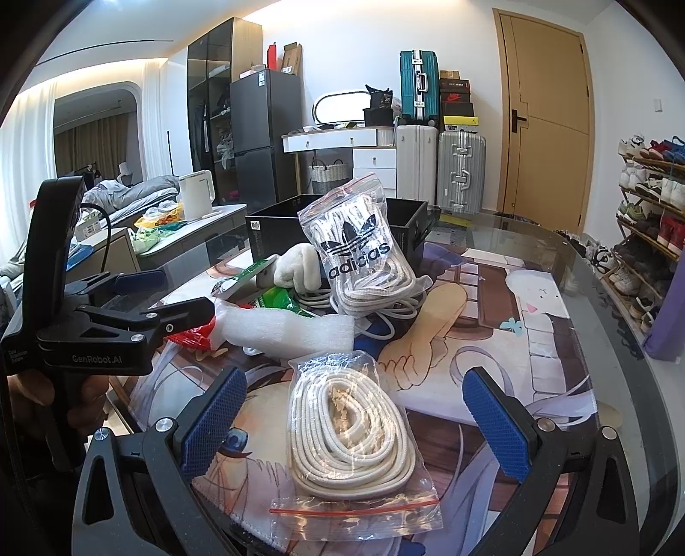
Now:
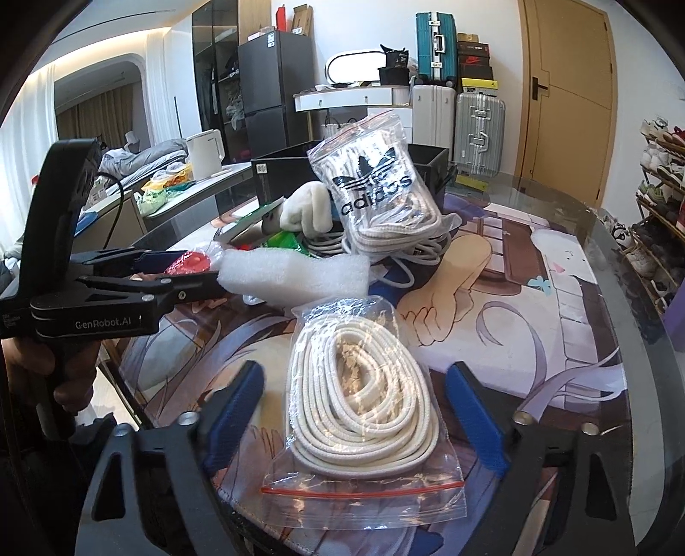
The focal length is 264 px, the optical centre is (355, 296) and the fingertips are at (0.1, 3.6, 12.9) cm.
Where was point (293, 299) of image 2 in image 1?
[289, 353]
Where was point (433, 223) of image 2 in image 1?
[408, 285]
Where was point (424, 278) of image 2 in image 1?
[403, 329]
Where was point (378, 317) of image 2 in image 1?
[362, 369]
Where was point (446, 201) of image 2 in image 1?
[426, 250]
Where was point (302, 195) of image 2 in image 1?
[293, 256]
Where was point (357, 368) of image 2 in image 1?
[345, 411]
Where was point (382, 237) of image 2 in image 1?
[364, 299]
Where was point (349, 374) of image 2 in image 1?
[339, 415]
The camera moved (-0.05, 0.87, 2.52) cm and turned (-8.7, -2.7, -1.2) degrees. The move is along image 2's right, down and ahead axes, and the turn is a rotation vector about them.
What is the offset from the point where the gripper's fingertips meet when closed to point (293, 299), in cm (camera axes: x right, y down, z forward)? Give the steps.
Match in image 1: (289, 353)
Lens distortion: too large to triangulate
Depth by eye ≈ 14.0 cm
Right of the camera = (x - centre x) × depth / focal length = (293 - 355) × 14.0 / 264 = -3.3 cm
Down from the camera = (y - centre y) × depth / focal length = (299 - 296) × 14.0 / 264 = 0.2 cm
From the fingertips = (right, down, depth) - fingertips = (-3.3, 0.2, 14.0) - (0.1, 3.6, 12.9) = (-3.4, -3.4, 1.1) cm
Would closing now pinch that exact spot? no
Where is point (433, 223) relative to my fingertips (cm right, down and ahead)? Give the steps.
Match in image 1: (408, 285)
Lens distortion: too large to triangulate
Depth by eye ≈ 13.0 cm
Right of the camera ≈ 4.1 cm
Down from the camera ≈ -3.8 cm
From the fingertips = (right, down, depth) - fingertips = (4.1, -3.8, 13.0) - (0.1, 3.6, 12.9) = (4.0, -7.4, 0.1) cm
Would closing now pinch that exact spot? no
